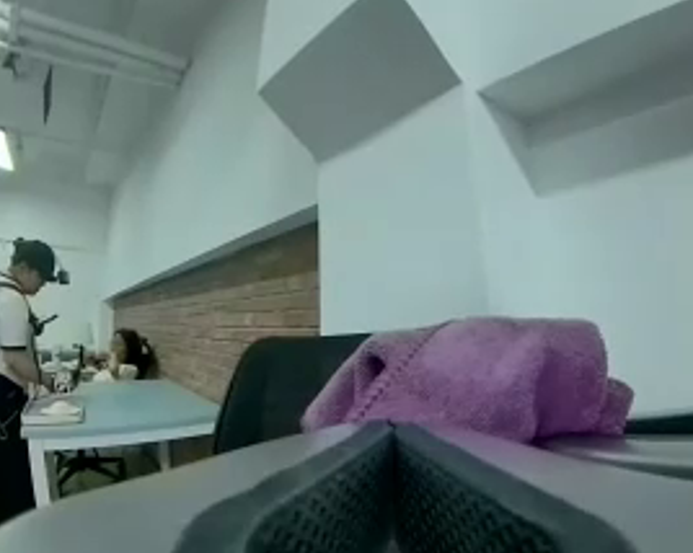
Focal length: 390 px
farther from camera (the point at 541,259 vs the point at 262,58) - the point at 262,58
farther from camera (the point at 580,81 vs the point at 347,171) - the point at 347,171
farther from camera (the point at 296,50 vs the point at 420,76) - the point at 296,50
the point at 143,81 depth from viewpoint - 242.2 cm
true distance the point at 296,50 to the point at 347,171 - 27.1 cm
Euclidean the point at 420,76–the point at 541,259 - 39.3 cm
